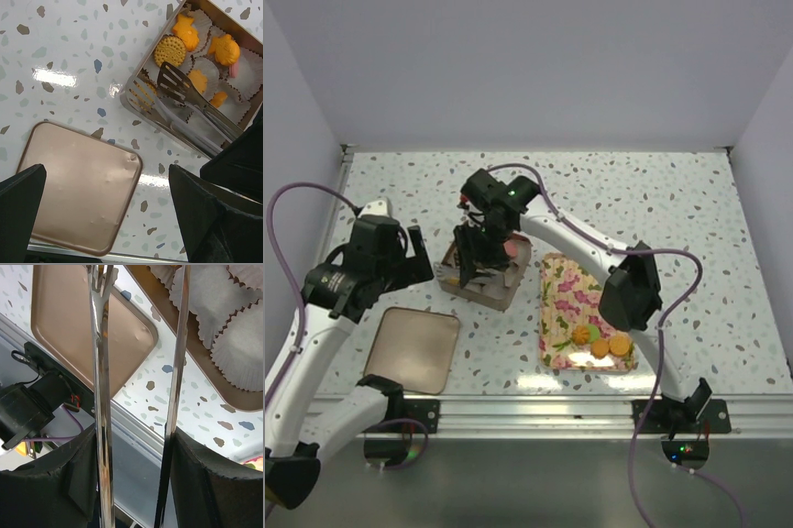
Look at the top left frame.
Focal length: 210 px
Say which is more distant from the camera: the point at (214, 249) or the point at (136, 139).
=> point at (136, 139)
From where this photo was taken, how far away is the point at (174, 187)? Answer in centimeters.
=> 13.5
Okay, the point at (130, 231) versus the point at (205, 251): which one's closer to the camera?
=> point at (205, 251)
Tell me the distance between the camera and the open tin seen at (252, 43). Answer in centimeters.
=> 33.4
Estimate the camera's range to the point at (182, 234). Answer in centimeters.
=> 12.1
camera to the point at (78, 87) distance pls
Answer in centimeters.
=> 33.2
Straight-line distance, the open tin seen at (252, 43) to the point at (214, 249)? Answer in centimeters.
=> 34.4
